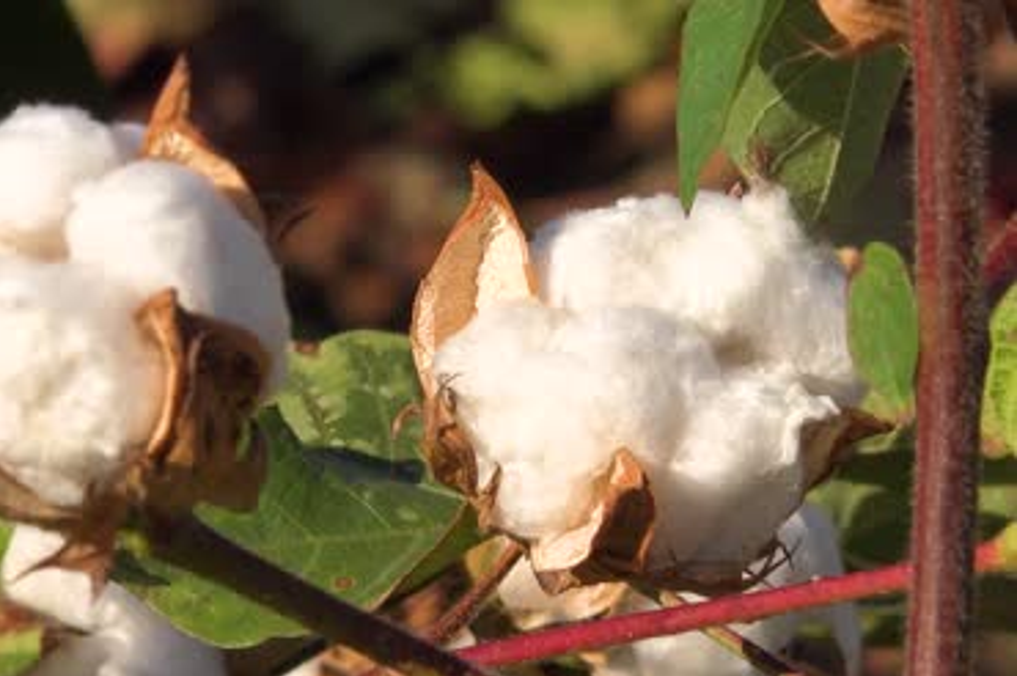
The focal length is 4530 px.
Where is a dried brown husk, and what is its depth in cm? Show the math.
Position in the image: (471, 273)
Opposite edges: (424, 397), (507, 196)
Apparent size = sqrt((507 - 424)**2 + (397 - 196)**2) = 217 px
Real size ~ 3.2 cm
Distance = focal length * real size / apparent size = 4530 * 3.2 / 217 = 66.8 cm
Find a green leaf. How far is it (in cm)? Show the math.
Position in the image: (303, 537)
Opposite edges: (144, 597), (443, 490)
Apparent size = sqrt((443 - 144)**2 + (597 - 490)**2) = 318 px
Real size ~ 5.1 cm
Distance = focal length * real size / apparent size = 4530 * 5.1 / 318 = 72.7 cm
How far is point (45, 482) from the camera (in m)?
0.592
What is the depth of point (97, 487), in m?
0.592
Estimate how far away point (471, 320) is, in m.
0.671
